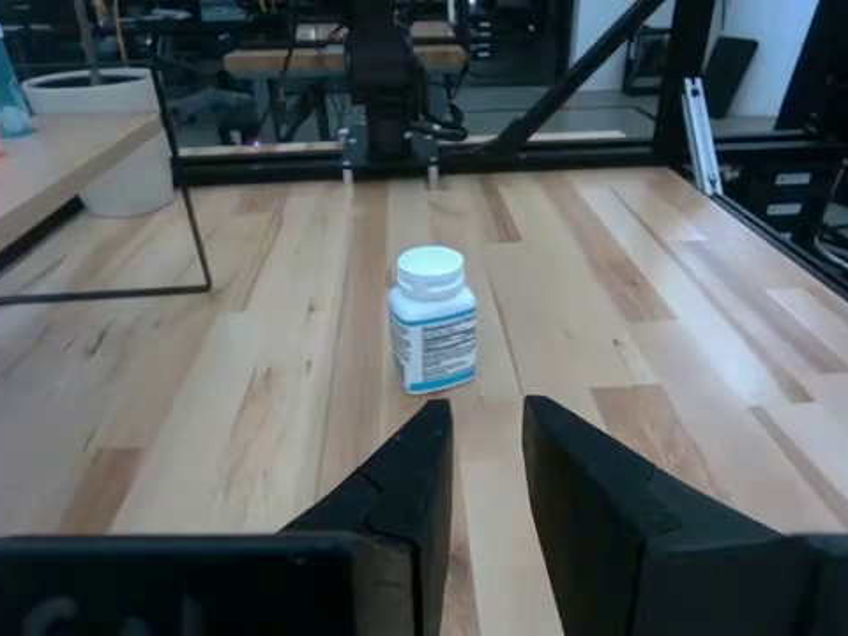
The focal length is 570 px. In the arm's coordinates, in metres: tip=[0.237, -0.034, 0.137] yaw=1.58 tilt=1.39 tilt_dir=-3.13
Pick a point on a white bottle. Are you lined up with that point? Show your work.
White bottle: at (433, 306)
Where the gripper would land if lowered straight down: below the picture
Gap right in the picture ≈ -0.011 m
Gap up in the picture ≈ 0.207 m
Picture right, in the arm's axes = (cos(yaw), sin(yaw)) = (cos(1.58), sin(1.58)) = (-0.009, 1.000)
Picture up, in the arm's axes = (-sin(yaw), cos(yaw)) = (-1.000, -0.009)
Move = gap right × picture right + gap up × picture up = -0.011 × (-0.009, 1.000) + 0.207 × (-1.000, -0.009) = (-0.207, -0.013) m
Goal = tip + move = (0.237, -0.034) + (-0.207, -0.013) = (0.030, -0.047) m
Length of the move = √((-0.207)² + (-0.013)²) = 0.207 m
Lined up (within 0.02 m)? 0.207 ≥ 0.02, so no
